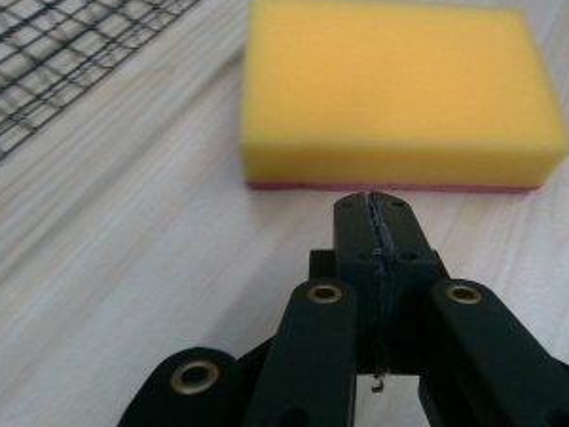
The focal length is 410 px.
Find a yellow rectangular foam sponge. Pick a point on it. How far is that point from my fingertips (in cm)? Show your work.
Where the fingertips would meet: at (369, 223), depth ~ 11.2 cm
Yellow rectangular foam sponge: at (401, 97), depth ~ 14.0 cm
Ahead = object depth - fingertip depth = 14.0 - 11.2 = 2.8 cm
Right of the fingertips ~ 1.4 cm
Down from the fingertips ~ -4.1 cm
Distance = sqrt(ahead**2 + right**2 + down**2) = sqrt(2.8**2 + 1.4**2 + (-4.1)**2) = 5.2 cm
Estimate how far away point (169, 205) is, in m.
0.144
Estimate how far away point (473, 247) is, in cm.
14.7
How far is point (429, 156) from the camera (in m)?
0.137
